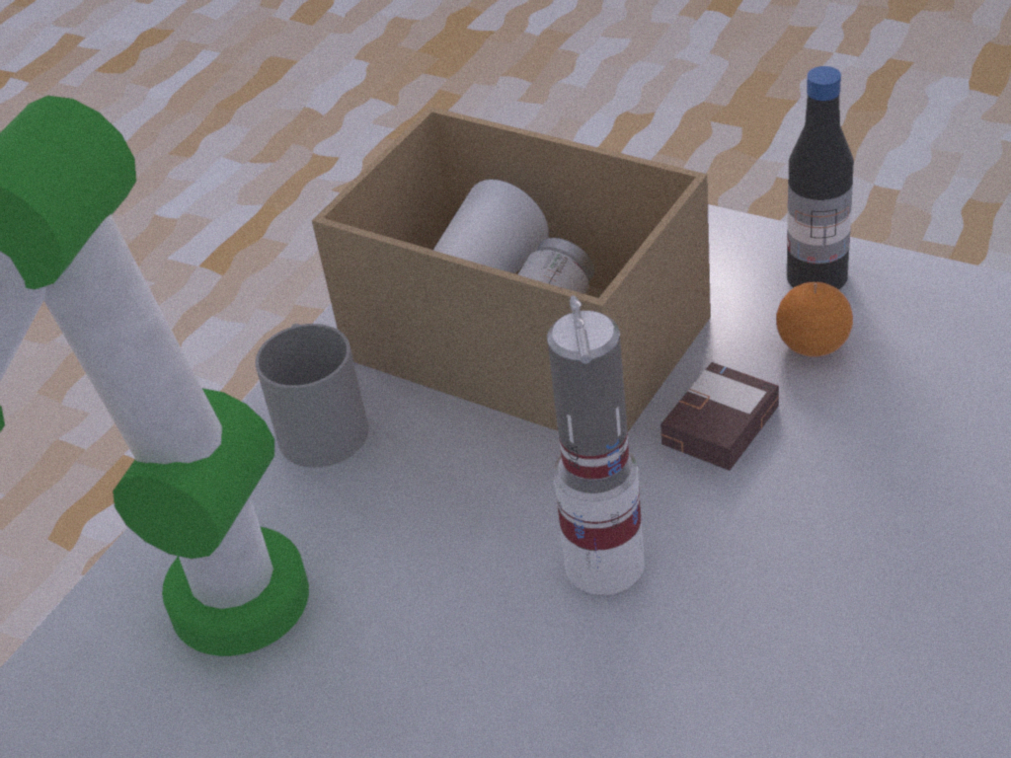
depth of the can at x=589, y=397
In feet, please.
=> 3.8 feet.
Give the 3D distance separating the box at x=720, y=416 and the point at x=419, y=240. In feet, please.
=> Best guess: 1.3 feet.
Estimate depth: the point at x=986, y=412. In feet, please.
=> 4.6 feet, roughly.
Work out how far the box at x=720, y=416 is from the camera's viewpoint. In feet, please.
=> It's about 4.6 feet away.
how far between the cup at x=496, y=227 and the bottle at x=819, y=189
In feet, please.
=> ~1.0 feet
So how far away from us is the bottle at x=819, y=189 in this picture in feet?
=> Roughly 4.8 feet.
Tell me by how much the point at x=636, y=141 is farther from the camera than the cup at x=496, y=227. In feet, please.
=> Depth difference is 5.1 feet.
Camera distance of the point at x=421, y=181 in feet?
=> The camera is 5.1 feet from the point at x=421, y=181.
